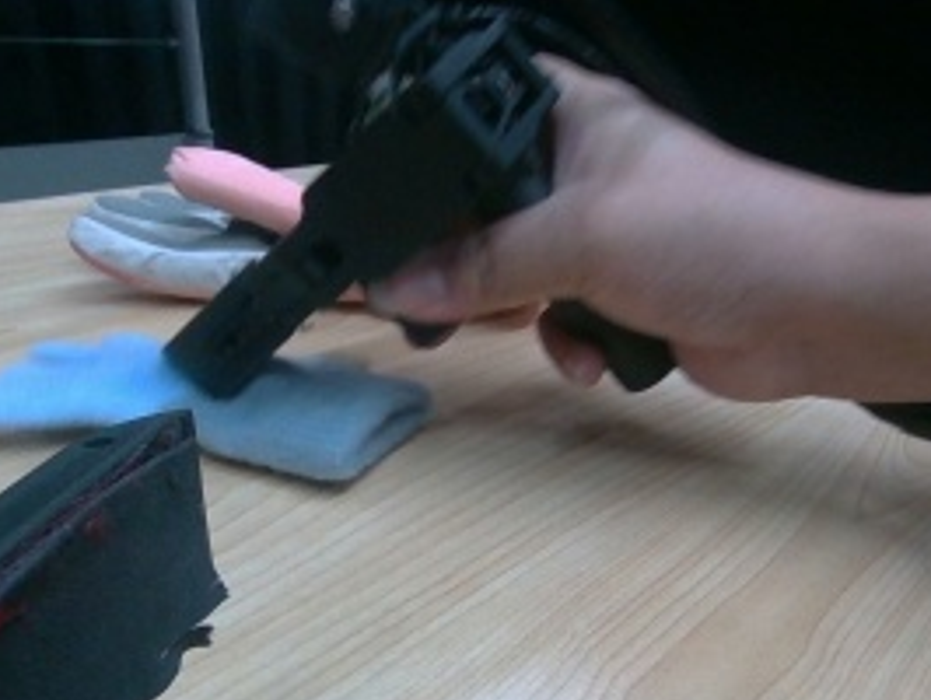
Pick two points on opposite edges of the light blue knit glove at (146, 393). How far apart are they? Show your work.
Real size: about 13.2 cm
Edge pixels: (0, 371), (411, 433)
Size in the image = sqrt((411 - 0)^2 + (433 - 371)^2) = 416 px
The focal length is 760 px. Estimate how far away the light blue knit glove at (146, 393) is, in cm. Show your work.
Depth = focal length * real size / size in the image = 760 * 13.2 / 416 = 24.1 cm
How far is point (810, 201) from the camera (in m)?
0.187
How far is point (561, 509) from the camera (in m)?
0.222
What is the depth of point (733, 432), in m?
0.270
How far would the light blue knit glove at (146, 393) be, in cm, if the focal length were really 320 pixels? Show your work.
Depth = focal length * real size / size in the image = 320 * 13.2 / 416 = 10.2 cm
